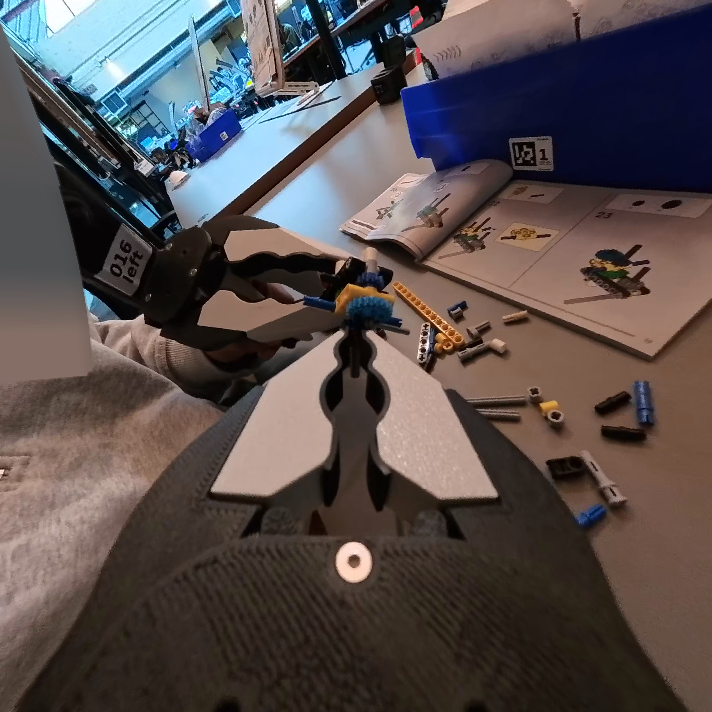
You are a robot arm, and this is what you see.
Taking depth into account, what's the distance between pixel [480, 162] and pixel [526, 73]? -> ~3.6 in
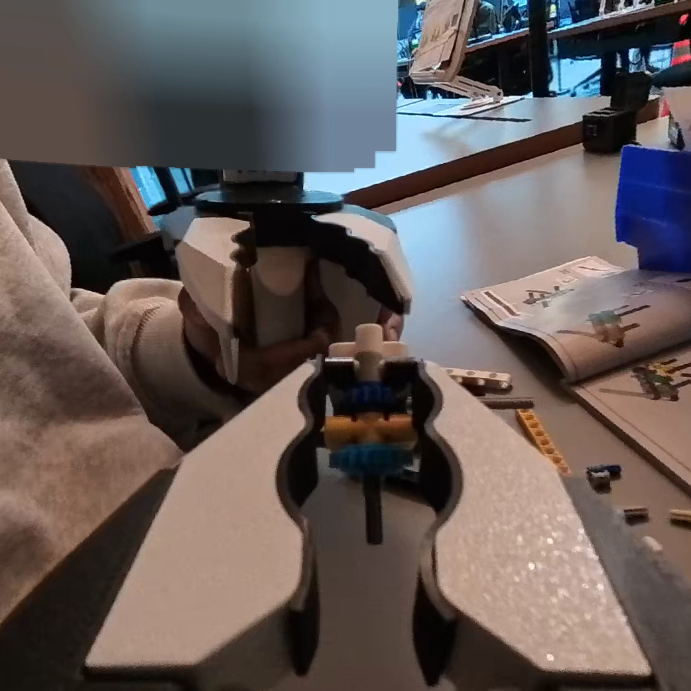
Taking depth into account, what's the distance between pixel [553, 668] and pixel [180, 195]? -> ~55.1 in
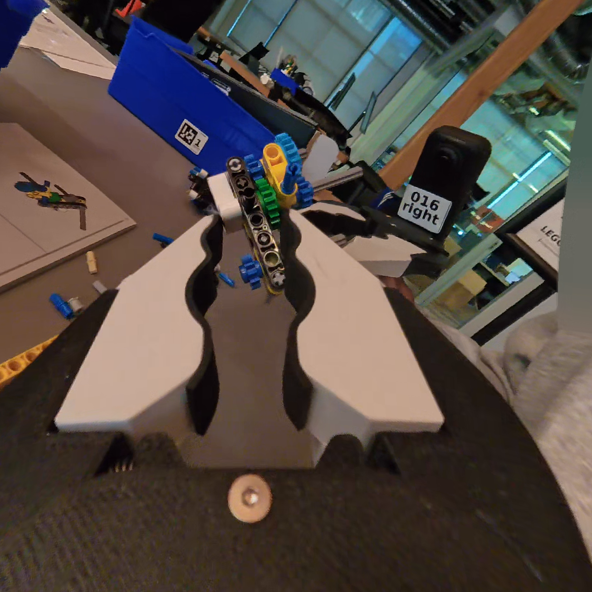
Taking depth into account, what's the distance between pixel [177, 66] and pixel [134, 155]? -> ~5.7 in
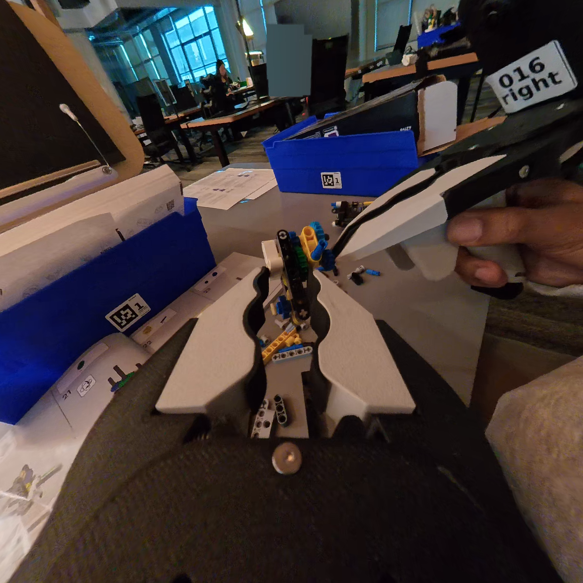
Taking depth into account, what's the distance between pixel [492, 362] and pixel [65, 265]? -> ~14.9 in
